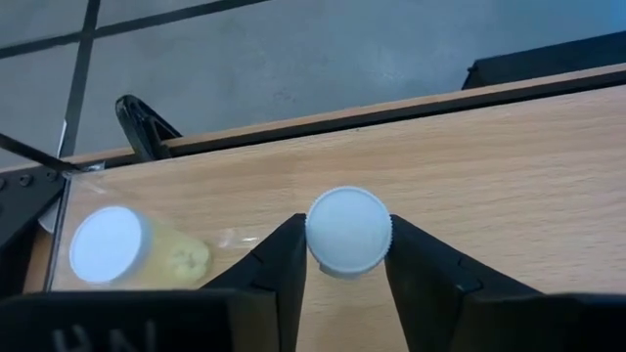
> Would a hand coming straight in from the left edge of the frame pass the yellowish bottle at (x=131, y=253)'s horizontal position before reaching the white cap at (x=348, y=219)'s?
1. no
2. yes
2
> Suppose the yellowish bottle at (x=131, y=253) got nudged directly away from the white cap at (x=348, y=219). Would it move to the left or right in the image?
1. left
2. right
1
